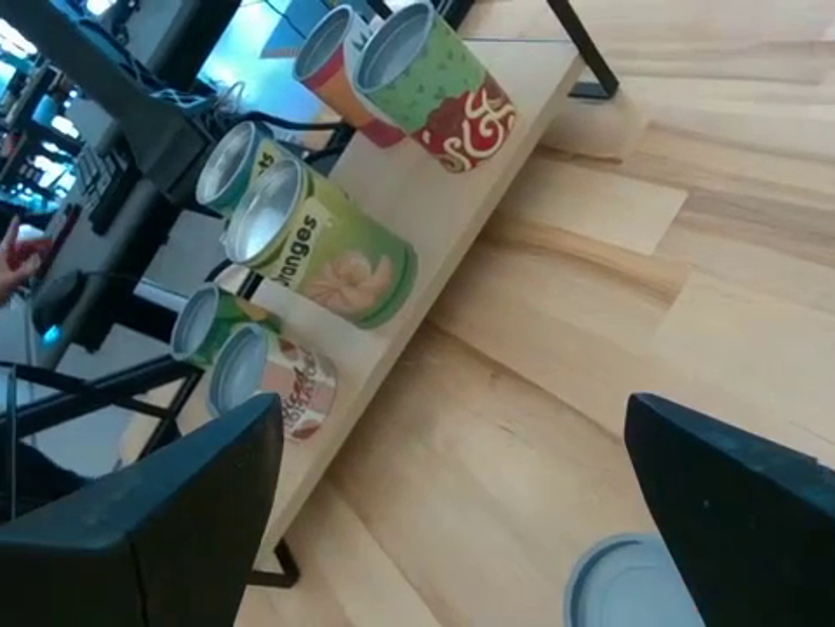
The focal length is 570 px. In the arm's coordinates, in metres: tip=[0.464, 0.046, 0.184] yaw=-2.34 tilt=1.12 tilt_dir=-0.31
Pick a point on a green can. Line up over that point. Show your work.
Green can: at (214, 310)
Going straight down, the gripper lands at: (756, 553)
Error right in the image ≈ -0.273 m
Error up in the image ≈ 0.184 m
Image right, in the arm's axes = (cos(yaw), sin(yaw)) = (cos(-2.34), sin(-2.34)) = (-0.696, -0.718)
Image up, in the arm's axes = (-sin(yaw), cos(yaw)) = (0.718, -0.696)
Move = error right · image right + error up · image up = -0.273 · (-0.696, -0.718) + 0.184 · (0.718, -0.696) = (0.322, 0.068) m
Target = tip + move = (0.464, 0.046) + (0.322, 0.068) = (0.786, 0.114) m
Length of the move = √(0.322² + 0.068²) = 0.329 m
Lined up already (within 0.02 m)? 0.329 ≥ 0.02, so no
